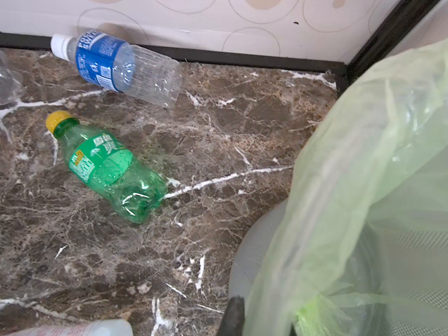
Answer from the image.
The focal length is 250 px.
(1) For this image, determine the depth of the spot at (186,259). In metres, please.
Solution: 0.34 metres.
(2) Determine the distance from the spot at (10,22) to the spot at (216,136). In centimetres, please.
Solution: I'd say 34 centimetres.
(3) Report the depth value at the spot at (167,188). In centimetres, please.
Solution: Estimated at 36 centimetres.
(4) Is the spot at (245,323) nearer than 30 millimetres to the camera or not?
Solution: No.
